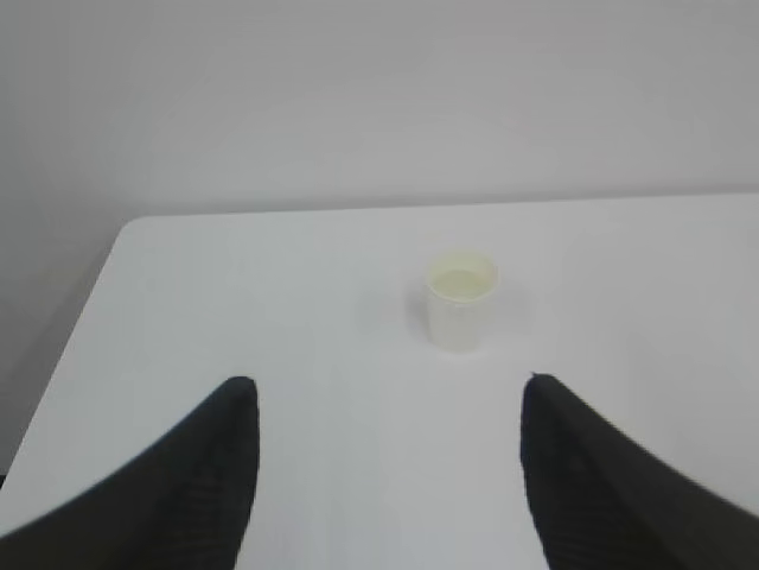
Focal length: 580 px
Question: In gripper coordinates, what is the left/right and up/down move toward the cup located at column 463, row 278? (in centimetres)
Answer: Move the gripper 7.3 centimetres to the right and 13.2 centimetres down.

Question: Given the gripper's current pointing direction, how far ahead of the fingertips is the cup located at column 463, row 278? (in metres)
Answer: About 0.399 metres, forward only.

